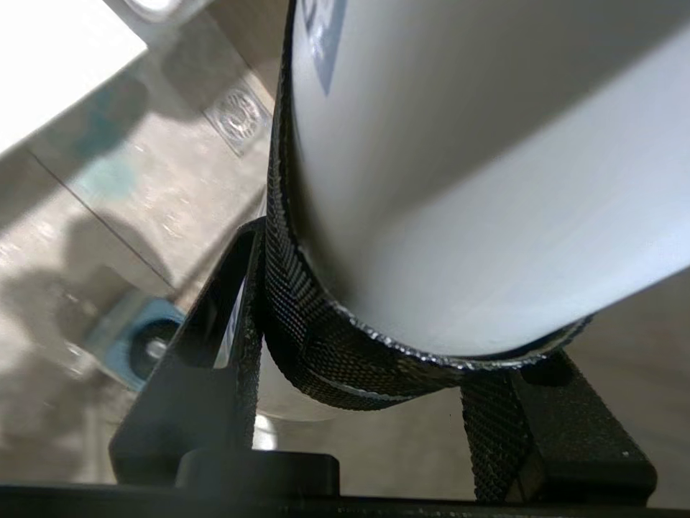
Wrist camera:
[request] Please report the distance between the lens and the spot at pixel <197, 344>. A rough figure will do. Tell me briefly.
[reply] In this image, the depth of the spot at pixel <197, 344> is roughly 0.08 meters.
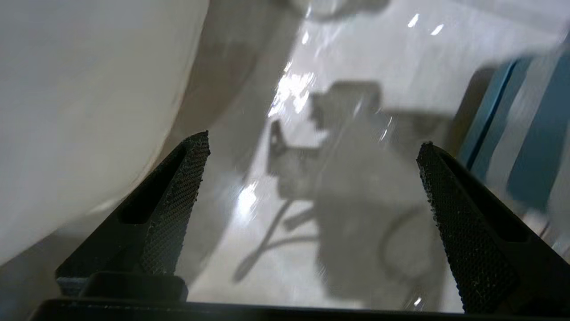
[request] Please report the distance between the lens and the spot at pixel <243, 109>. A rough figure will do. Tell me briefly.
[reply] In this image, the depth of the spot at pixel <243, 109> is roughly 0.28 meters.
